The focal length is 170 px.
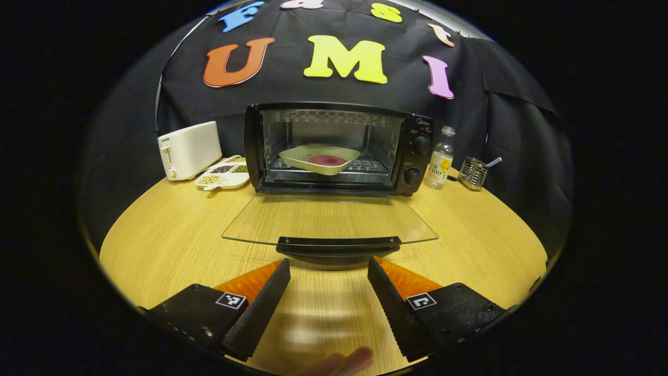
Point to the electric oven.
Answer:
(339, 148)

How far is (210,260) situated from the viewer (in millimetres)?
170

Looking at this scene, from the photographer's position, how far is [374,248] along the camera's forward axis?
7.10 inches

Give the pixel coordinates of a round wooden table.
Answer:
(172, 239)

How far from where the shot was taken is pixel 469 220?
28.5cm

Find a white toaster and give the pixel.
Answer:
(188,150)

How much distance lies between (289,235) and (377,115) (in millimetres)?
272

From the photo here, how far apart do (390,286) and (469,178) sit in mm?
555

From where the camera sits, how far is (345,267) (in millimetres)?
195

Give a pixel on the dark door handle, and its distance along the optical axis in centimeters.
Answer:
(339, 244), 17.6 centimeters

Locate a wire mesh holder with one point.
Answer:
(473,173)

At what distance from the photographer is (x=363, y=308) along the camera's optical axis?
13.8cm

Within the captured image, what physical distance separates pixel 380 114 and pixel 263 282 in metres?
0.31

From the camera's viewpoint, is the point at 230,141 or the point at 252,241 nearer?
the point at 252,241

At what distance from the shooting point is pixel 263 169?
1.014 ft

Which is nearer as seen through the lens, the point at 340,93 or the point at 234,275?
the point at 234,275

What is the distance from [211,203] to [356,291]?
335 mm

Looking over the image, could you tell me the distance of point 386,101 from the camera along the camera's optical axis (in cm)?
56.7

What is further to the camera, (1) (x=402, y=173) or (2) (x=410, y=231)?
(1) (x=402, y=173)

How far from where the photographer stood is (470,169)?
1.357 ft

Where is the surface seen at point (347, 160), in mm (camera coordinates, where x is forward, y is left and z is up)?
(349, -33, 74)

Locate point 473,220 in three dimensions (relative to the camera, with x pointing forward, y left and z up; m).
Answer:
(0.286, -0.338, -0.079)

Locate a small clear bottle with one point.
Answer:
(438, 165)
